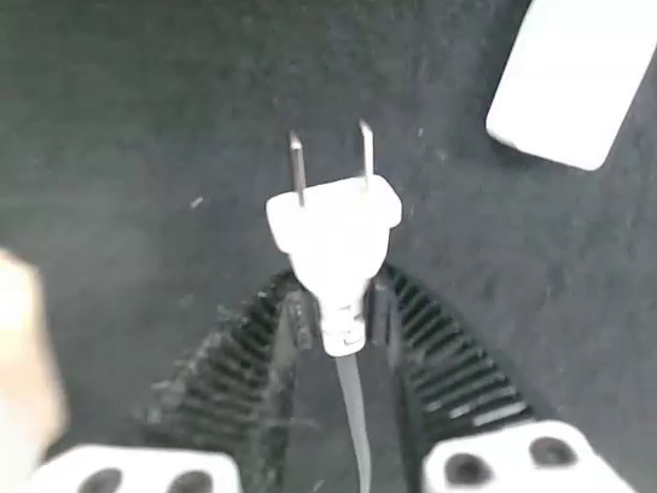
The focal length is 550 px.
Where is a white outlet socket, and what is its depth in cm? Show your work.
Pixel: (579, 57)
Endpoints: (525, 15), (646, 67)
Size in the image = √((646 − 525)² + (67 − 15)²) = 132 px
True size ≈ 3.4 cm
Depth = focal length × true size / size in the image = 550 × 3.4 / 132 = 14.2 cm
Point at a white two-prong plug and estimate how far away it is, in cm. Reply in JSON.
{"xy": [333, 227], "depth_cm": 11.2}
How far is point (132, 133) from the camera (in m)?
0.131
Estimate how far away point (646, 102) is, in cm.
17.0
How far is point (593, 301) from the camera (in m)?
0.198
